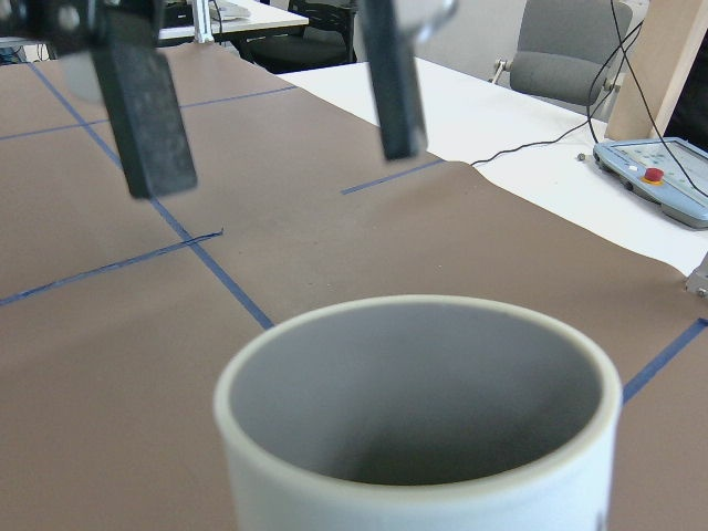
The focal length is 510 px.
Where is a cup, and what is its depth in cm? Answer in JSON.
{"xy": [406, 412], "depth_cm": 15.1}
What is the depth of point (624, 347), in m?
0.459
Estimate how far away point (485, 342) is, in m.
0.141
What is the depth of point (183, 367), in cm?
41.4
